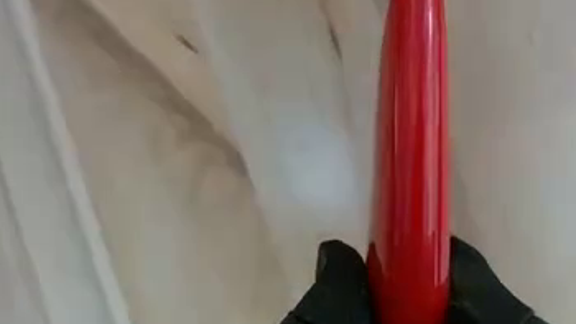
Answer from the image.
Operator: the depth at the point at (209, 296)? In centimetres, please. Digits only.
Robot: 15.1
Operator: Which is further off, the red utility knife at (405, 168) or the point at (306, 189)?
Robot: point at (306, 189)
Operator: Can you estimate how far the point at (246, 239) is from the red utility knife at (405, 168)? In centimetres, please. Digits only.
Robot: 7.6
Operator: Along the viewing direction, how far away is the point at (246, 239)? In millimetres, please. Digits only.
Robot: 149
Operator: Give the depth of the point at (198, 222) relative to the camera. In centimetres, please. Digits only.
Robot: 15.3
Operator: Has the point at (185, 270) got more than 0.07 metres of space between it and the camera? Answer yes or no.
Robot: Yes.
